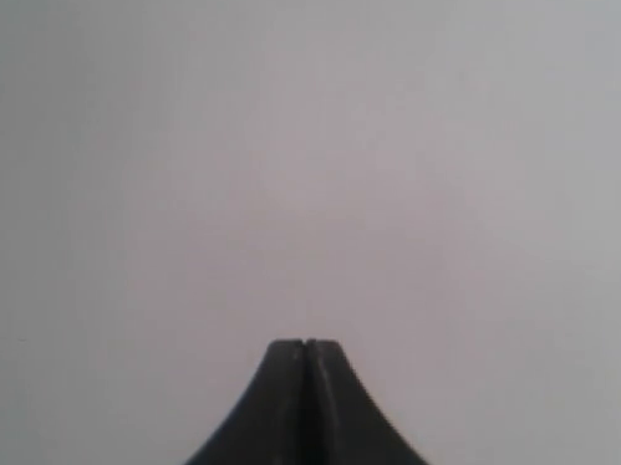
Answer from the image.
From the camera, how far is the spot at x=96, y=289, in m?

0.602 m

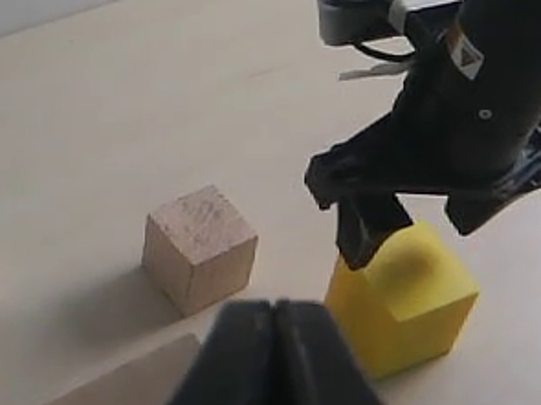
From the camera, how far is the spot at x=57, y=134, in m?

0.654 m

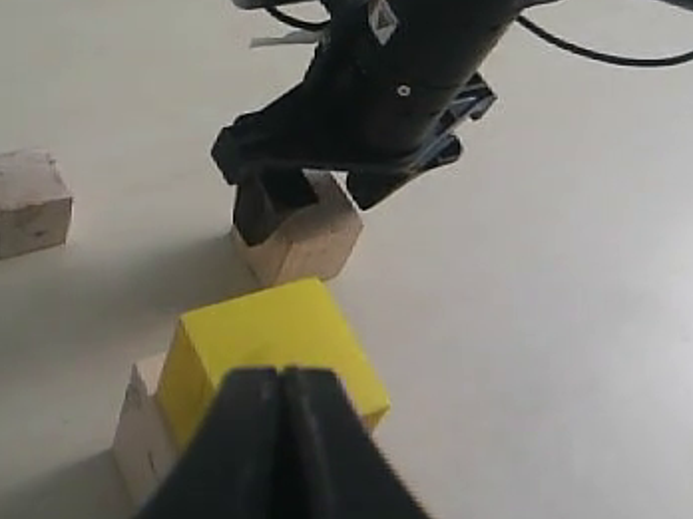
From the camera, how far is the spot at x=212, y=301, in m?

0.541 m

